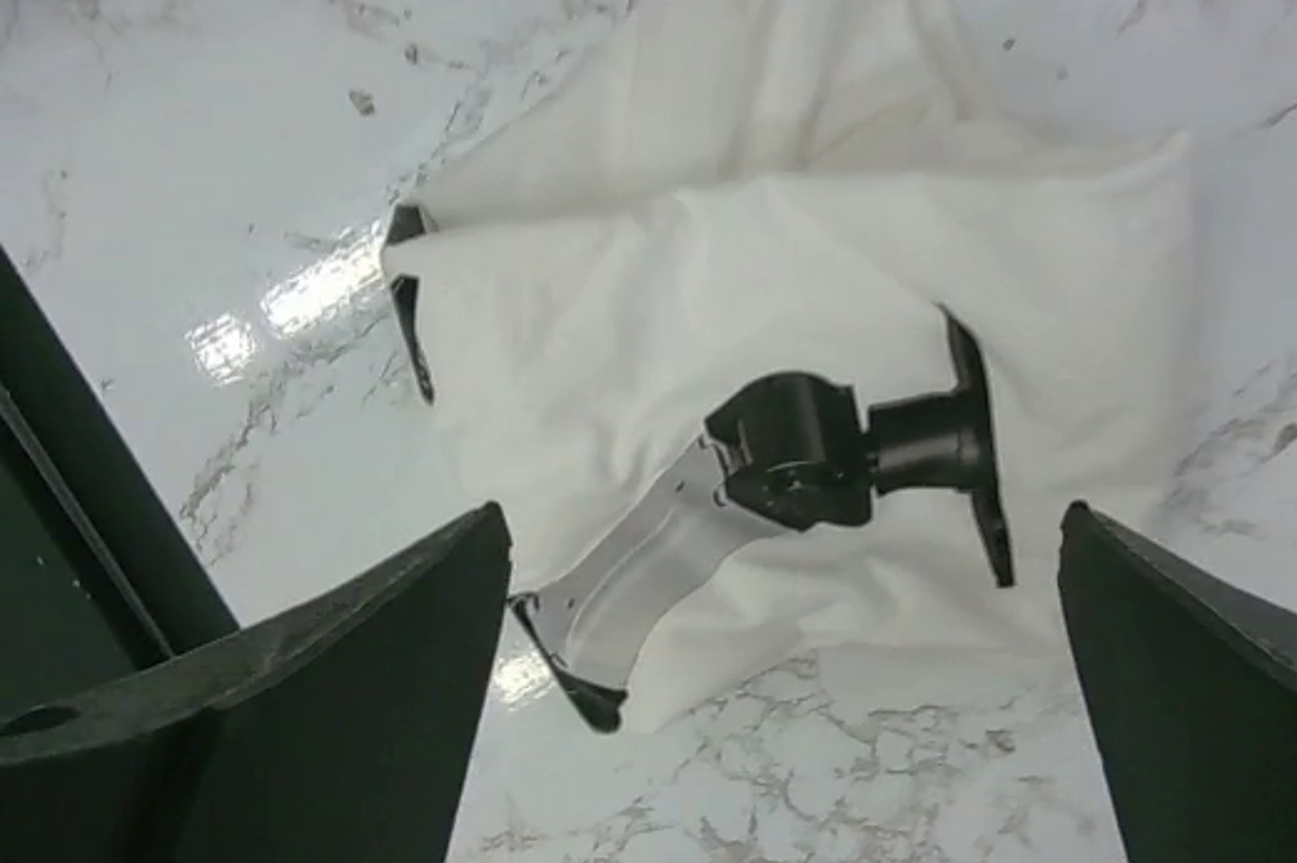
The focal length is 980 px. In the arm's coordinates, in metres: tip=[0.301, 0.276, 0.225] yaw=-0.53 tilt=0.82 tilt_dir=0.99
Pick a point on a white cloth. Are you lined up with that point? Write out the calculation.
White cloth: pixel (784, 168)
Spot straight below the gripper: (757, 436)
Gap right in the picture ≈ 0.010 m
Gap up in the picture ≈ 0.095 m
Picture right, in the arm's axes = (cos(yaw), sin(yaw)) = (cos(-0.53), sin(-0.53)) = (0.863, -0.506)
Picture up, in the arm's axes = (-sin(yaw), cos(yaw)) = (0.506, 0.863)
Move = gap right · picture right + gap up · picture up = 0.010 · (0.863, -0.506) + 0.095 · (0.506, 0.863) = (0.057, 0.077) m
New position = tip + move = (0.301, 0.276) + (0.057, 0.077) = (0.358, 0.353) m
Distance to move = √(0.057² + 0.077²) = 0.096 m
Lined up (within 0.02 m)? 0.096 ≥ 0.02, so no
